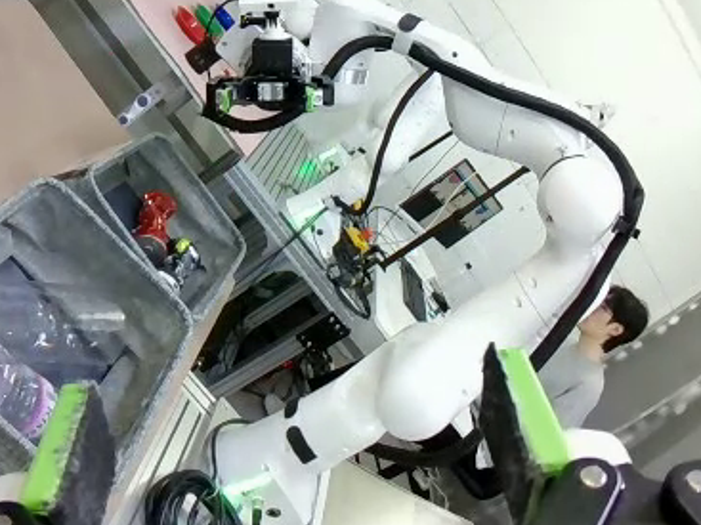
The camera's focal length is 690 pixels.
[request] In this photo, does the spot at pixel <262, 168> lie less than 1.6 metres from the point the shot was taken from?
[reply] No.
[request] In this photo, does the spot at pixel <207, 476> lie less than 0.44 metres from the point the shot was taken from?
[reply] No.
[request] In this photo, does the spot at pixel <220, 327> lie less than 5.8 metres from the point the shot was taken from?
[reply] Yes.
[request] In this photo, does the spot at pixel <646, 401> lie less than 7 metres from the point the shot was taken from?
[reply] Yes.
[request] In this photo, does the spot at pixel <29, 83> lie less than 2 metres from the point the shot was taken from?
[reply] Yes.
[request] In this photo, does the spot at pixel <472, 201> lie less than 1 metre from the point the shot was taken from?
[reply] No.
